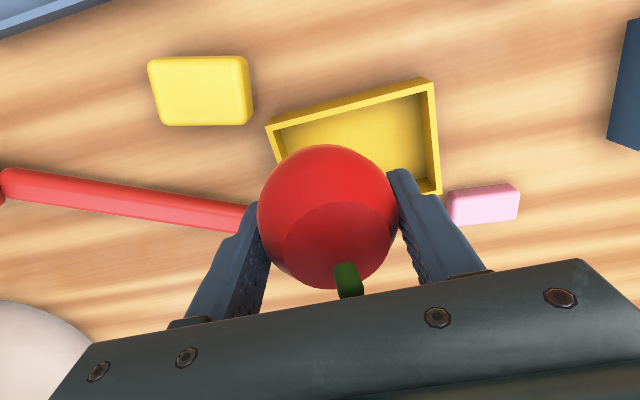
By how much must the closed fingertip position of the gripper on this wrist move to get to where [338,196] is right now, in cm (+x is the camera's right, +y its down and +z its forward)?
(0.2, -0.2, -5.0)

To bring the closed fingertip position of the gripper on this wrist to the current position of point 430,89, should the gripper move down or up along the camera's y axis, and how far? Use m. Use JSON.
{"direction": "up", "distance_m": 0.070}

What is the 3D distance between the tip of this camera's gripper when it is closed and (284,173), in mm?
44

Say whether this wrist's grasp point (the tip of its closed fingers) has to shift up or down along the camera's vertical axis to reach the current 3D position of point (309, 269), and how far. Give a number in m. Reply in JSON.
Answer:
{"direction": "down", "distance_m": 0.025}

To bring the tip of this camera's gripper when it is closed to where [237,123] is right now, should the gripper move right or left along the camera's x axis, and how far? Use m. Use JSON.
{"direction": "left", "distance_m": 0.060}

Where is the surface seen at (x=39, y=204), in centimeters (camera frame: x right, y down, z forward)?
(-24.6, 0.4, 26.8)

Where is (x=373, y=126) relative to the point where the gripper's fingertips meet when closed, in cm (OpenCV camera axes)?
(3.5, -5.6, 7.3)

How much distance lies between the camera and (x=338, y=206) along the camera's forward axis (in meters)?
0.103

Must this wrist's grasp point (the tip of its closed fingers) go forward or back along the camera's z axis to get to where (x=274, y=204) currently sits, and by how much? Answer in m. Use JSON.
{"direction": "back", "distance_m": 0.043}

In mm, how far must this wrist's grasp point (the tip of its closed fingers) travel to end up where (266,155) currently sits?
107

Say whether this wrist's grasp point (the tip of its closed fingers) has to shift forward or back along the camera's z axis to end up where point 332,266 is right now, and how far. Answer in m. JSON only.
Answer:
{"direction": "back", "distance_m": 0.039}

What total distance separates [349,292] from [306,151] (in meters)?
0.057

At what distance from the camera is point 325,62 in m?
0.209

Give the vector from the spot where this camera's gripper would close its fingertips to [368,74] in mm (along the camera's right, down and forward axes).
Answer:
(29, -89, 59)

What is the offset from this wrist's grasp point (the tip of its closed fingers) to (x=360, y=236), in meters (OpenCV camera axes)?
(0.010, 0.012, -0.044)

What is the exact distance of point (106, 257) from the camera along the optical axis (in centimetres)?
29.5

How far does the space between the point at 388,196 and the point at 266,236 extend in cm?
4.8

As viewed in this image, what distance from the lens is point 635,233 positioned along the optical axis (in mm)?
271

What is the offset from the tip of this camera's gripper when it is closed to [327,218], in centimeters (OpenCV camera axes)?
(-0.2, 0.5, -4.9)

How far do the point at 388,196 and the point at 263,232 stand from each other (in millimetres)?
49
